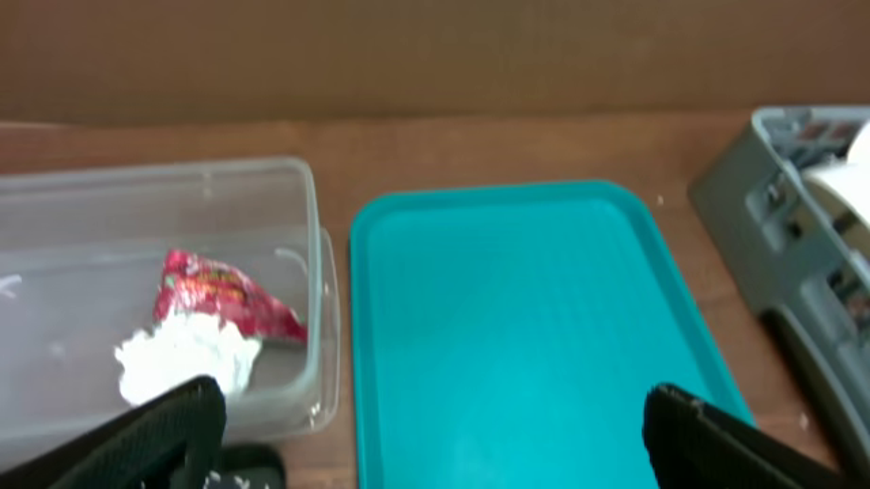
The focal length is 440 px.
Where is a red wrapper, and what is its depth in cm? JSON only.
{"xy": [207, 287], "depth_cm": 37.0}
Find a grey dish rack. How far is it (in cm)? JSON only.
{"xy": [802, 276], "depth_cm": 36.7}
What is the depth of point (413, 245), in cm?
43.1
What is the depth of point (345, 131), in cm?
52.0
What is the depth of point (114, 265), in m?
0.396
